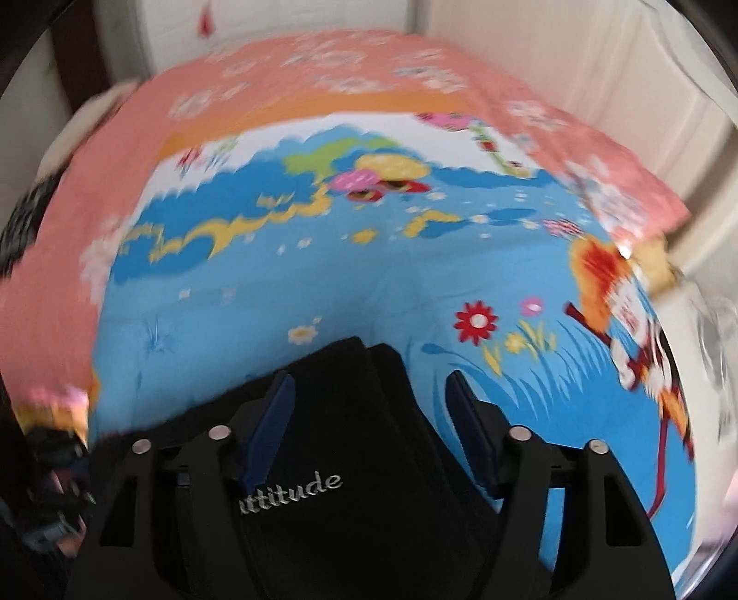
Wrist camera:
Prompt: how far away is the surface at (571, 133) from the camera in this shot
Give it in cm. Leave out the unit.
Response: 38.4

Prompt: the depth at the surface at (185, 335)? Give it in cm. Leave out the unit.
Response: 19.5

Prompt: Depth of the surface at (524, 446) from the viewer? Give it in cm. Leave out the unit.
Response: 6.1

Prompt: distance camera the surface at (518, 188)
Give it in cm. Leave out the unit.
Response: 31.6

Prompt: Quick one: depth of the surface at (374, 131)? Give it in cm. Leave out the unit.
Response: 35.0

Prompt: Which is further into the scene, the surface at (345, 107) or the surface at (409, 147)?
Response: surface at (345, 107)

